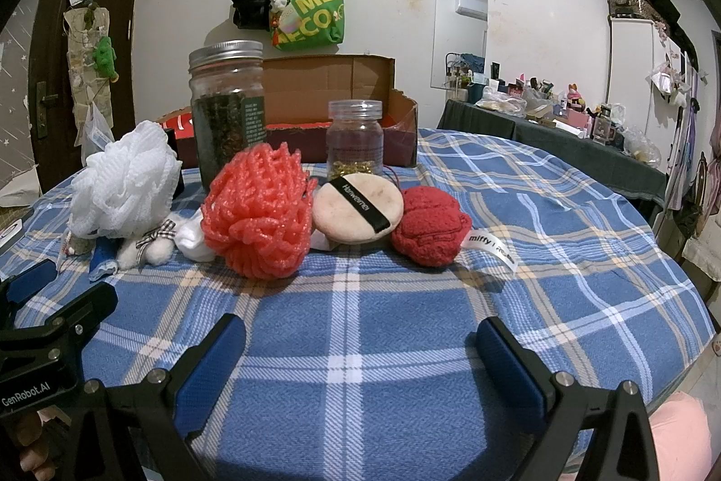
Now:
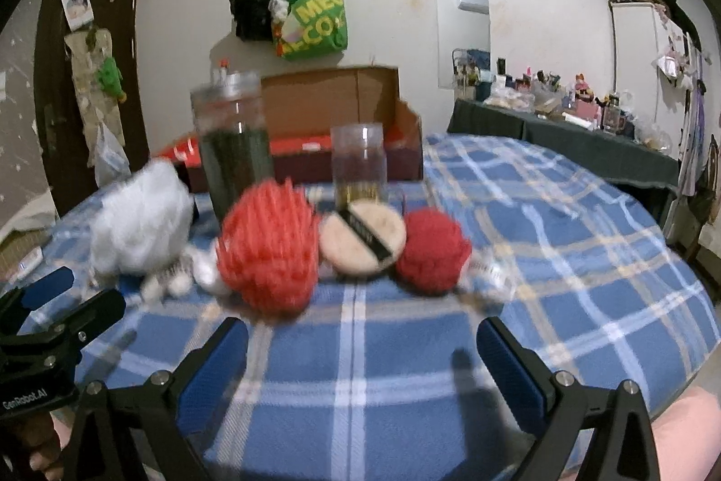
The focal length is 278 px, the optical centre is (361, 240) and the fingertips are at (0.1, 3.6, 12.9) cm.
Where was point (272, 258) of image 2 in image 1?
[263, 215]
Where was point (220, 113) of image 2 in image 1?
[217, 77]
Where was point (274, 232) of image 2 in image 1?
[267, 189]
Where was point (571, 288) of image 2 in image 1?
[569, 273]
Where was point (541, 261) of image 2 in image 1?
[538, 246]
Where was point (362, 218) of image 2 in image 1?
[357, 188]
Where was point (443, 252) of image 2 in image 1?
[442, 225]
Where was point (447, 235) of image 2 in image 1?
[445, 210]
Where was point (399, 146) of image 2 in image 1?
[394, 128]
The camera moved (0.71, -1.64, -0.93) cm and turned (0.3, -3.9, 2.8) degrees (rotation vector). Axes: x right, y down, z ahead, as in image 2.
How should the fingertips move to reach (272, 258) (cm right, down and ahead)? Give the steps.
In image 1: (263, 215)
Lens distortion: small
Corrected for the turn = (263, 215) rotated by (-0.3, 3.9, -2.8) degrees = (283, 221)
Disparity in y = 221 − 258 = -37 px
Pixels from centre = 221 − 240 = -19 px
Depth = (focal length × move down − pixels from centre × move ahead) / disparity = (278 × (-1.64) − (-19) × (-0.93)) / (-37) = (-455.92 − 17.67) / (-37) = -473.59 / (-37) = 12.8 cm
Right of the camera = (x − centre x) × depth / focal length = (272 − 361) × 12.8 / 278 = -4.1 cm
Down from the camera = (y − centre y) × depth / focal length = (258 − 240) × 12.8 / 278 = 0.8 cm
From the fingertips = (right, down, depth) − fingertips = (-4.1, 0.8, 12.8) − (0.1, 3.6, 12.9) = (-4.2, -2.8, -0.1) cm
Between the fingers? no
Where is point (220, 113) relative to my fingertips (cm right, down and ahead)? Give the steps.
In image 1: (217, 77)
Lens distortion: too large to triangulate
Depth by eye ≈ 15.8 cm
Right of the camera ≈ -9.6 cm
Down from the camera ≈ -8.7 cm
From the fingertips = (right, down, depth) − fingertips = (-9.6, -8.7, 15.8) − (0.1, 3.6, 12.9) = (-9.7, -12.3, 2.9) cm
Between the fingers? no
